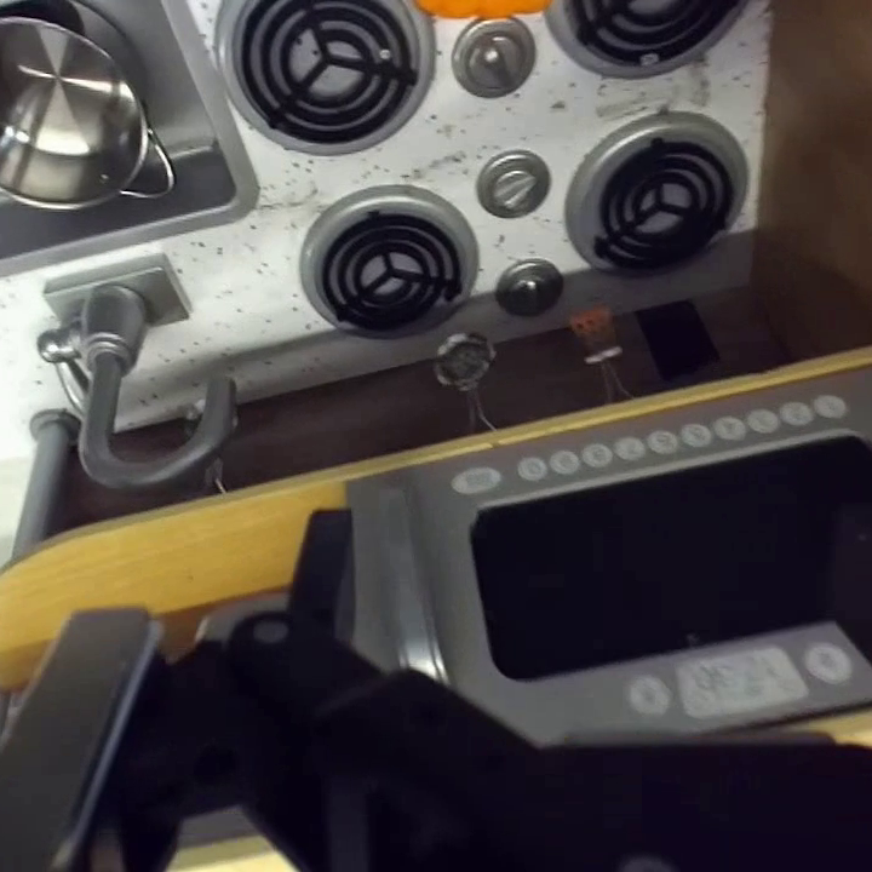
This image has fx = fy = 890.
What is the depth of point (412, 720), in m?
0.090
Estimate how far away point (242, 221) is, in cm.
61.1
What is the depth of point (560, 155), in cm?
59.1
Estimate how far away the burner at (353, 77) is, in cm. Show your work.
Actual span ≈ 11.9 cm
Edges: (230, 77), (429, 77)
Span in the image = 429 - 230 = 199 px
Distance from the camera = focal length × actual span / span in the image = 890 × 11.9 / 199 = 53.2 cm
